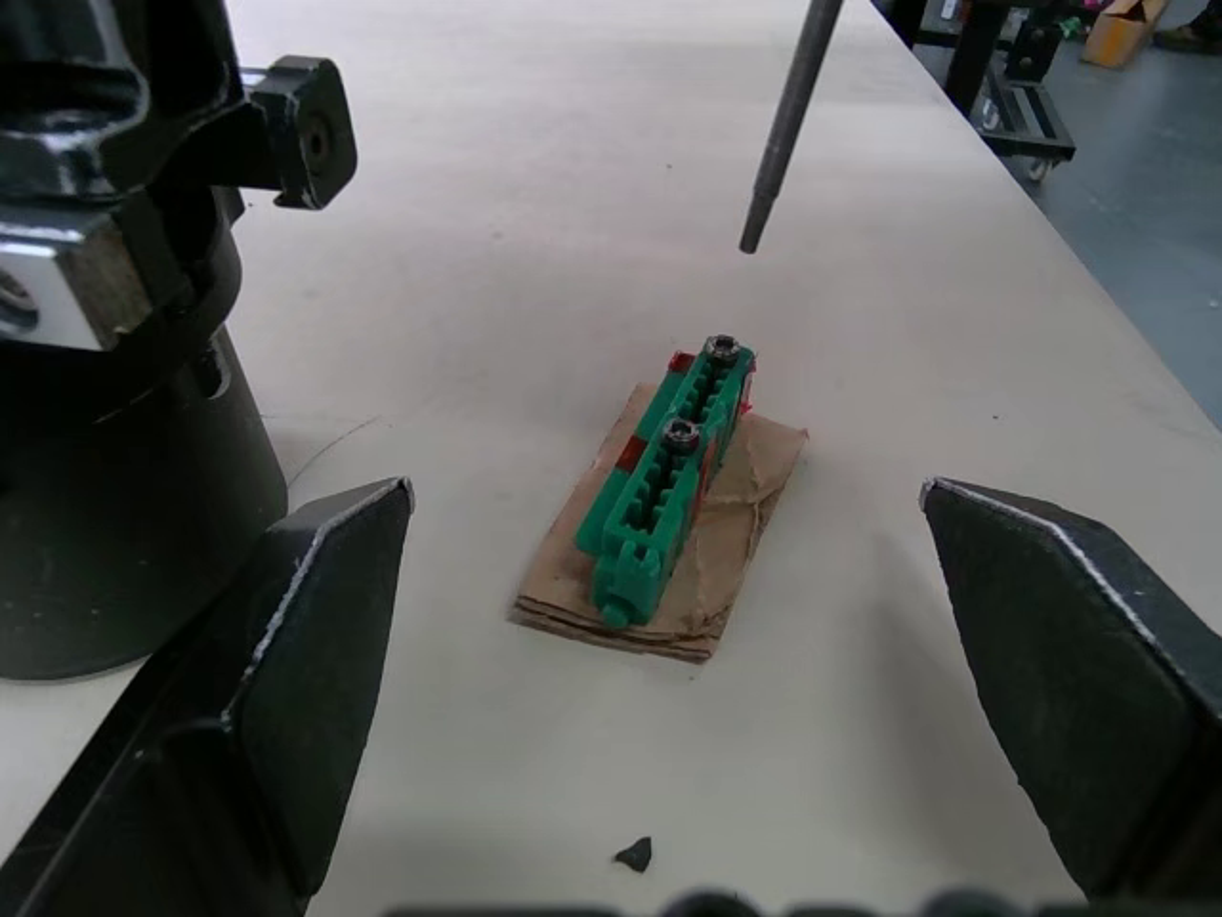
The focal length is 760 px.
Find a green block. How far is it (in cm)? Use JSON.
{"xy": [634, 530], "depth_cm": 9.4}
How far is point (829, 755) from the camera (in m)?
0.087
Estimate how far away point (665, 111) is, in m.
0.231
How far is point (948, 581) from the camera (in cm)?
9.8
